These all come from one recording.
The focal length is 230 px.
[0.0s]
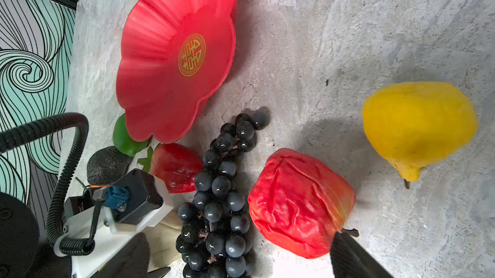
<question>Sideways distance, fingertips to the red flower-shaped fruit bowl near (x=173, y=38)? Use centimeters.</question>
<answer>10.2 cm left</answer>
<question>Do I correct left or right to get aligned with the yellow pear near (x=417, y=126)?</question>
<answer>right</answer>
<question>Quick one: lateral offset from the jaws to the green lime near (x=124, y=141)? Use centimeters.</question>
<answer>17.0 cm left</answer>
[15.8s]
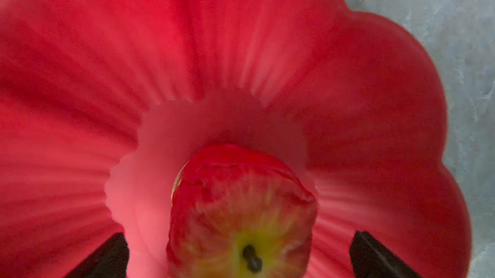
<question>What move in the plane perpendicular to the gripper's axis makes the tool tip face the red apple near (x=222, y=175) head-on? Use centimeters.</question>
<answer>0.5 cm left, then 2.8 cm up</answer>
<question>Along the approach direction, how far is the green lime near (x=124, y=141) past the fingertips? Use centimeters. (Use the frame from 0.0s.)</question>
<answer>23.2 cm</answer>
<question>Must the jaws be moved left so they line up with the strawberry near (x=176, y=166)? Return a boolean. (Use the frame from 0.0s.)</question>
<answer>true</answer>
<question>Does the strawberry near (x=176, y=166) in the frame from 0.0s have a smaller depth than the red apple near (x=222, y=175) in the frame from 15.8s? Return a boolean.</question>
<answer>false</answer>
